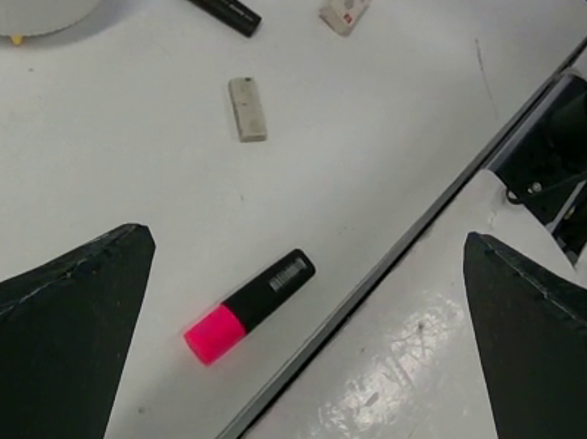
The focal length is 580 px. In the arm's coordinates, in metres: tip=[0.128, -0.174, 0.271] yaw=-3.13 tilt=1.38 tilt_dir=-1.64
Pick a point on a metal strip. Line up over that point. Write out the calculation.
Metal strip: pixel (384, 265)
Where the gripper would land: (159, 379)
Offset right in the picture ≈ 0.165 m
Offset up in the picture ≈ 0.100 m
Picture right, in the arm's axes = (cos(yaw), sin(yaw)) = (cos(-3.13), sin(-3.13)) = (-1.000, -0.012)
Picture up, in the arm's axes = (-sin(yaw), cos(yaw)) = (0.012, -1.000)
Move = offset right × picture right + offset up × picture up = 0.165 × (-1.000, -0.012) + 0.100 × (0.012, -1.000) = (-0.164, -0.102) m
Goal = tip + move = (0.128, -0.174) + (-0.164, -0.102) = (-0.036, -0.276) m
Length of the move = √((-0.164)² + (-0.102)²) = 0.193 m
Lined up before the move (within 0.02 m)? 0.193 ≥ 0.02, so no
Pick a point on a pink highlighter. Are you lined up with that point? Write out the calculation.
Pink highlighter: pixel (249, 305)
Where the gripper would land: (159, 379)
Offset right in the picture ≈ 0.051 m
Offset up in the picture ≈ 0.049 m
Picture right, in the arm's axes = (cos(yaw), sin(yaw)) = (cos(-3.13), sin(-3.13)) = (-1.000, -0.012)
Picture up, in the arm's axes = (-sin(yaw), cos(yaw)) = (0.012, -1.000)
Move = offset right × picture right + offset up × picture up = 0.051 × (-1.000, -0.012) + 0.049 × (0.012, -1.000) = (-0.050, -0.050) m
Goal = tip + move = (0.128, -0.174) + (-0.050, -0.050) = (0.078, -0.224) m
Length of the move = √((-0.050)² + (-0.050)²) = 0.071 m
Lined up (within 0.02 m)? 0.071 ≥ 0.02, so no
